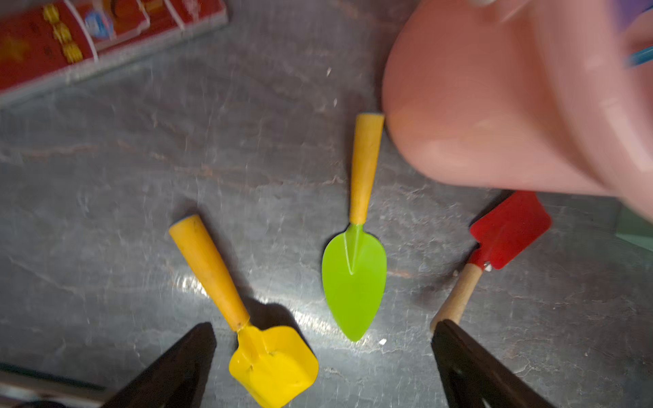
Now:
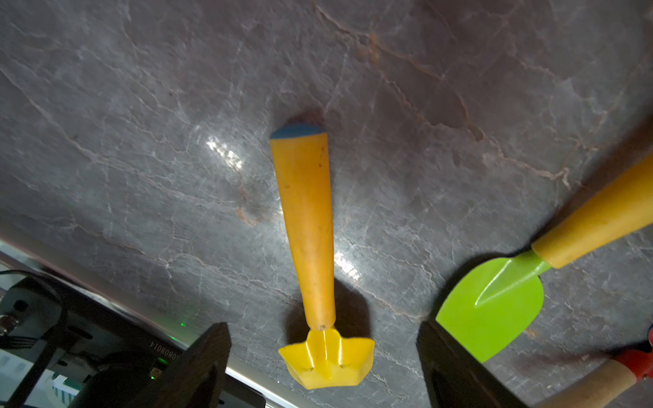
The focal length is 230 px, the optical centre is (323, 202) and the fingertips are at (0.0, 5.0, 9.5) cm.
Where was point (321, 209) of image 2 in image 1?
[205, 251]
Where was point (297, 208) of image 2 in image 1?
[192, 257]
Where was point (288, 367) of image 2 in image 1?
[242, 381]
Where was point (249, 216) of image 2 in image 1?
[179, 282]
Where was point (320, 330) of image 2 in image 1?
[241, 329]
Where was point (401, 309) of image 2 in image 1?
[307, 300]
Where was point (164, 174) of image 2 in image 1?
[120, 281]
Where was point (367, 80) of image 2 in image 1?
[212, 184]
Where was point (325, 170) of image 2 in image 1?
[202, 232]
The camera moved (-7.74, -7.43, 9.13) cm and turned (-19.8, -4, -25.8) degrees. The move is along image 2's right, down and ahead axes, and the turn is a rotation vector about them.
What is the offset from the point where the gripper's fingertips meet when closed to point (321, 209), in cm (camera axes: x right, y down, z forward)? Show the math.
Match in image 1: (205, 251)
Lens distortion: small
Corrected for the turn = (205, 251) rotated by (19.8, 4, 25.8) degrees = (230, 121)
Shift in x = 230 - 321 = -91 px
Pixels from centre = 230 - 323 = -93 px
Depth = (focal length * move right - pixels from centre * move ahead) / shift = (230 * (-7.74) - (-93) * 9.13) / (-91) = (-1780.2 - (-849.09)) / (-91) = -931.11 / (-91) = 10.2 cm
Right of the camera = (x - centre x) * depth / focal length = (321 - 323) * 10.2 / 230 = -0.1 cm
Down from the camera = (y - centre y) * depth / focal length = (209 - 202) * 10.2 / 230 = 0.3 cm
Offset = (right, down, depth) - fingertips = (-0.1, 0.3, 10.2) - (0.0, 5.0, 9.5) = (-0.1, -4.7, 0.7) cm
Between the fingers? no
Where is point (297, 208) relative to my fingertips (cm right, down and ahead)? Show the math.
Match in image 1: (192, 257)
Lens distortion: small, but non-square pixels can throw off triangulation
Depth by eye: about 10.2 cm
Right of the camera = (x - centre x) * depth / focal length = (297 - 323) * 10.2 / 230 = -1.2 cm
Down from the camera = (y - centre y) * depth / focal length = (208 - 202) * 10.2 / 230 = 0.3 cm
Offset = (right, down, depth) - fingertips = (-1.2, 0.3, 10.2) - (0.0, 5.0, 9.5) = (-1.2, -4.7, 0.7) cm
Between the fingers? no
